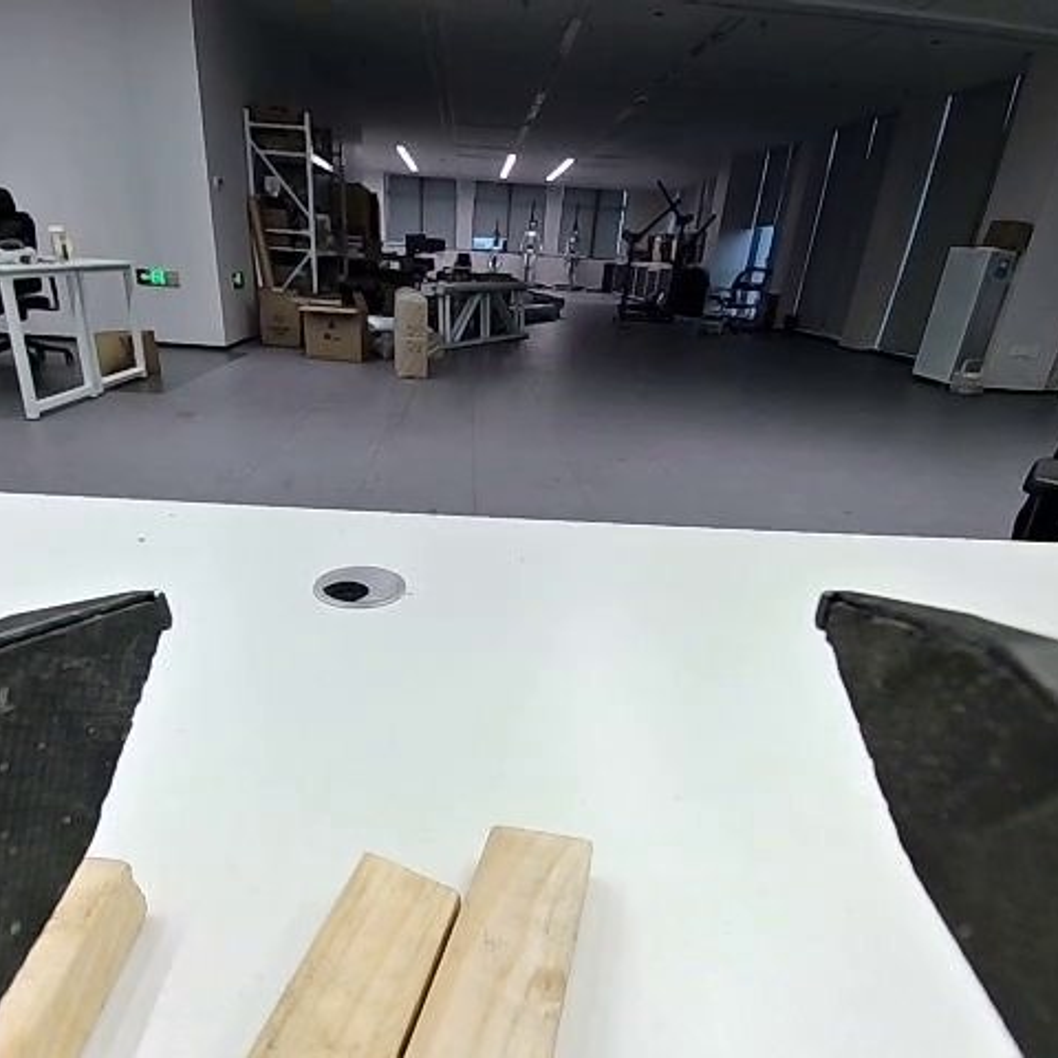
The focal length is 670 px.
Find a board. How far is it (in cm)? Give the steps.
Location: (494, 1001)
Endpoints: (450, 939), (569, 963)
Apparent size = √((569 − 450)² + (963 − 939)²) = 121 px
Actual size ≈ 3.5 cm
Depth = focal length × actual size / apparent size = 670 × 3.5 / 121 = 19.4 cm
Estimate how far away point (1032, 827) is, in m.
0.06
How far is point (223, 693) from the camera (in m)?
0.33
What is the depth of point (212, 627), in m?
0.38
